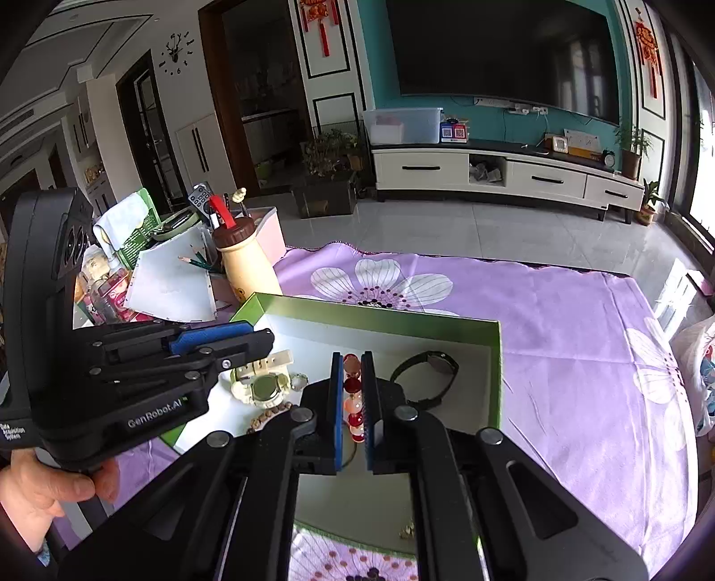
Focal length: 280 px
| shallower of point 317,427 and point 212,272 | Point 317,427 |
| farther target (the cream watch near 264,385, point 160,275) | Point 160,275 |
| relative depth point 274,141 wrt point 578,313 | 270.0cm |
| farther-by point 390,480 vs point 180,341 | 5.5cm |
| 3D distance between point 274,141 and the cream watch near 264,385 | 347.7cm |
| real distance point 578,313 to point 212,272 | 56.2cm |
